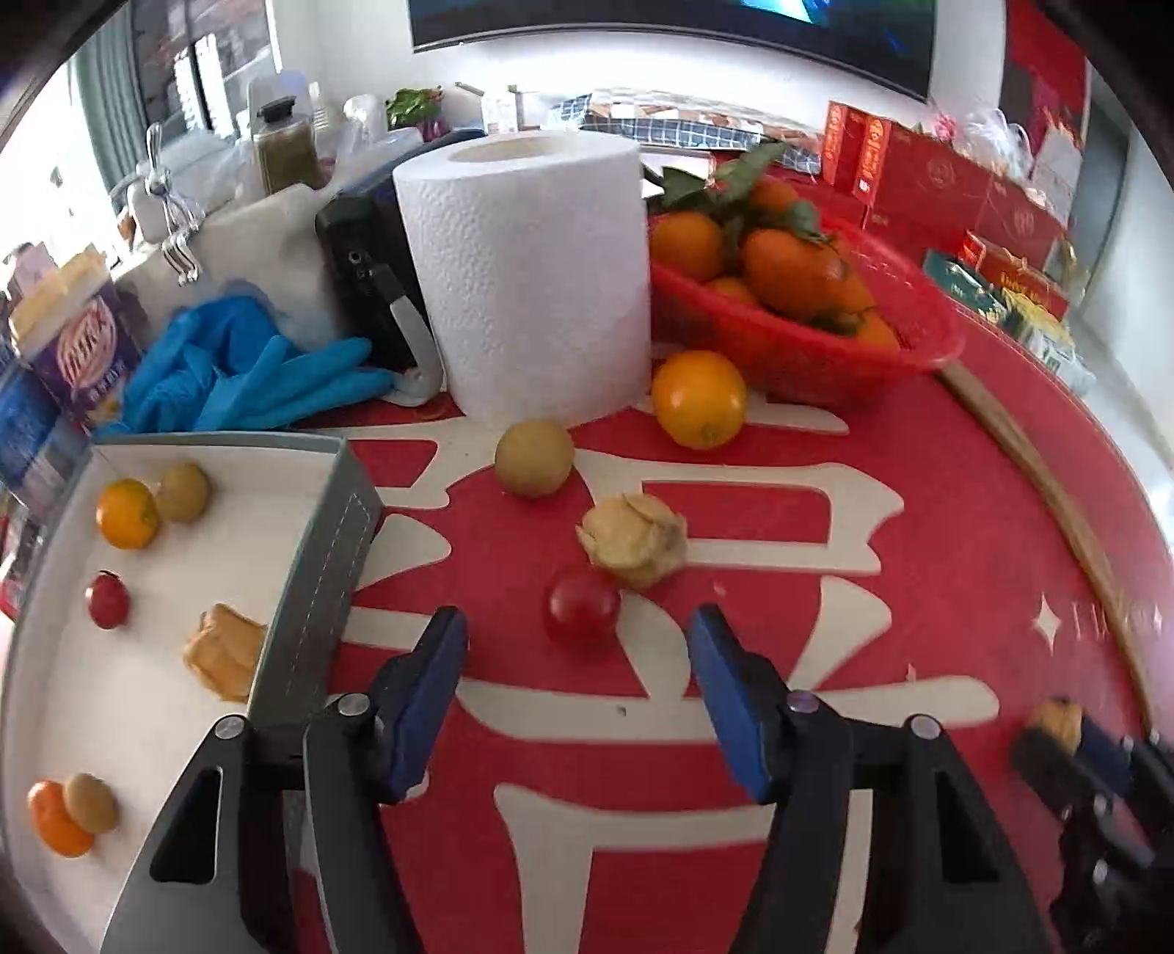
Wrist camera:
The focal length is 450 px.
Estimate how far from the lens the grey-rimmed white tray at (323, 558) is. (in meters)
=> 0.114 meters
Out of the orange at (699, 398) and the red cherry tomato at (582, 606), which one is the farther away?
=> the orange
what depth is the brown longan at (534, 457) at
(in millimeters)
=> 137 millimeters
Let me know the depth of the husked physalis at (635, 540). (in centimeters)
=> 11.6 centimeters
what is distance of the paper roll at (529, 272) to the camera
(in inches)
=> 4.5 inches
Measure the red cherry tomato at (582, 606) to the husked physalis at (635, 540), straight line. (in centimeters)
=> 2.2 centimeters
